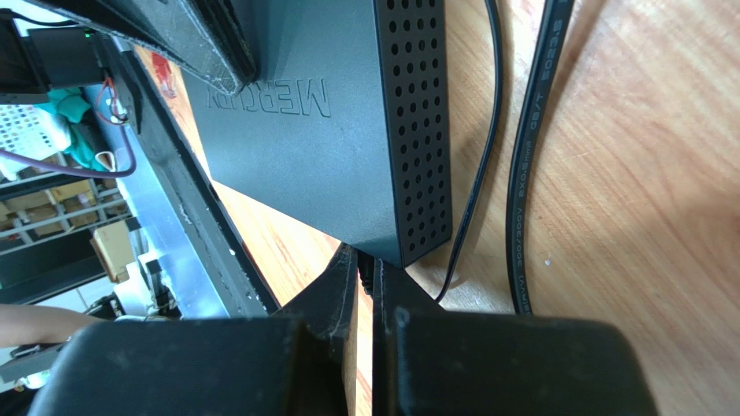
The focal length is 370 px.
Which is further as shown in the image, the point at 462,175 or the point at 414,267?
the point at 414,267

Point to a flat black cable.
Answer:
[521,173]

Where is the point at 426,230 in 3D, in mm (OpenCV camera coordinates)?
(19, 7, 114)

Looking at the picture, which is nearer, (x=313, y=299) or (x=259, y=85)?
(x=313, y=299)

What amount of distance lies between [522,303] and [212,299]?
0.438m

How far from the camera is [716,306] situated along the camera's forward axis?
7.6 centimetres

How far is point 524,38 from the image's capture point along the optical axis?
86mm

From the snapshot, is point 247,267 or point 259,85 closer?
point 259,85

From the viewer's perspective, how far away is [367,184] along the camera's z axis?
10.9cm

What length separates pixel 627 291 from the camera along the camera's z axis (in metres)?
0.088

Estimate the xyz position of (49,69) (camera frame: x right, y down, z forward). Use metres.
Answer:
(-0.336, -0.147, 0.392)

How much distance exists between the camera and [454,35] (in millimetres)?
99

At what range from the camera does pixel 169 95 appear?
1.058 feet

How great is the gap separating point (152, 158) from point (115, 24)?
1.180ft

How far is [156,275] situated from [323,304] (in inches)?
34.06

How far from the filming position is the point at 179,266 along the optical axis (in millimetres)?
584

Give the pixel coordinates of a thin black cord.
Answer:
(492,130)

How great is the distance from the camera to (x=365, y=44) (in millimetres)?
92

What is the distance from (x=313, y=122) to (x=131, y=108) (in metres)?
0.387
